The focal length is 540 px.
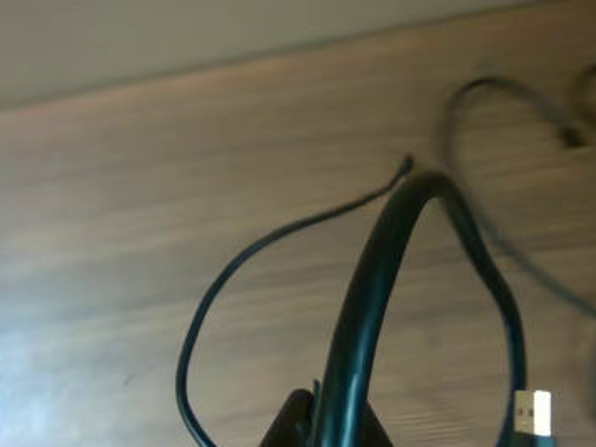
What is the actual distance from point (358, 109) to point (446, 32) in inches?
4.77

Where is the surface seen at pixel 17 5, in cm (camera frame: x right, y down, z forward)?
(-22.4, -17.5, 44.3)

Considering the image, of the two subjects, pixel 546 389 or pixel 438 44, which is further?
pixel 438 44

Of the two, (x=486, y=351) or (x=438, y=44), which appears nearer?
(x=486, y=351)

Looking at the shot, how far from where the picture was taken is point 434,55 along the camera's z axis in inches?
20.20

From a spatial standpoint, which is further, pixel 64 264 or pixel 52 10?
pixel 64 264

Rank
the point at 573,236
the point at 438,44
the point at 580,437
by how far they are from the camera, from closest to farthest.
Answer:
the point at 580,437 → the point at 573,236 → the point at 438,44

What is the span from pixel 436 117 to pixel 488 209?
99 millimetres

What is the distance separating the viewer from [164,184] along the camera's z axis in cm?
50.3

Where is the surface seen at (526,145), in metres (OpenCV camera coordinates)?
(0.204, -0.069, 0.468)

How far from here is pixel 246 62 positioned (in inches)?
21.20

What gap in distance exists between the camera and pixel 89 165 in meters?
0.52

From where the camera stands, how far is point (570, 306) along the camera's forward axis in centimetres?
41.6

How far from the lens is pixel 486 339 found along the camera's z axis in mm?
416

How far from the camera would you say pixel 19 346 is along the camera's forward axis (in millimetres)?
467

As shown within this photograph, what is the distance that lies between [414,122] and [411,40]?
92mm

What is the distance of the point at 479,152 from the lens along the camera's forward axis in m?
0.47

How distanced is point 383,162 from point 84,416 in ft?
1.06

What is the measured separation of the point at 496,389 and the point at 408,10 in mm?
345

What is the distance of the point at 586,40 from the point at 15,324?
578 mm

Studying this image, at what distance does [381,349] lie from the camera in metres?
0.42

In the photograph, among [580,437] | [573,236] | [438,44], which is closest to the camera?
[580,437]

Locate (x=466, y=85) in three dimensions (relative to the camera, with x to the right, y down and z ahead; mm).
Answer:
(159, -129, 497)
